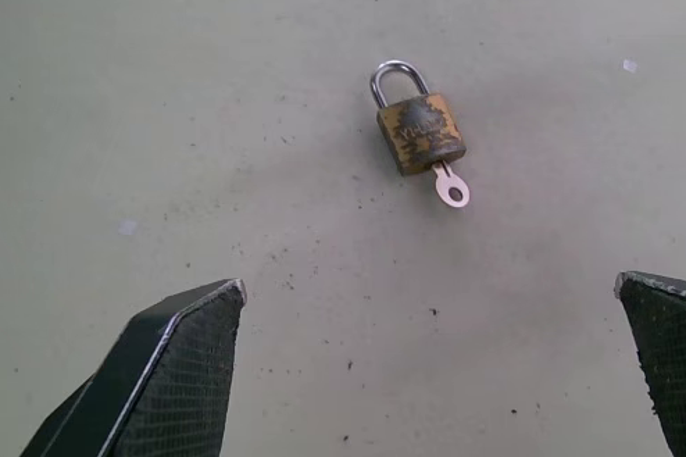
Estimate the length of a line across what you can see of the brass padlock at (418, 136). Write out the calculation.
True size ≈ 2.4 cm
Endpoints: (391, 149), (454, 120)
Apparent size = sqrt((454 - 391)^2 + (149 - 120)^2) = 69 px
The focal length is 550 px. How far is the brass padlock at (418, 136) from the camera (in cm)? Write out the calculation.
Depth = focal length * true size / apparent size = 550 * 2.4 / 69 = 19.1 cm
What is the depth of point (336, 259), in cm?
17.9
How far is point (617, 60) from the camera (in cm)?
20.9
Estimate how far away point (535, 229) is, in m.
0.185
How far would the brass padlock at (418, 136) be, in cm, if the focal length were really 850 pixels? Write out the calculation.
Depth = focal length * true size / apparent size = 850 * 2.4 / 69 = 29.6 cm
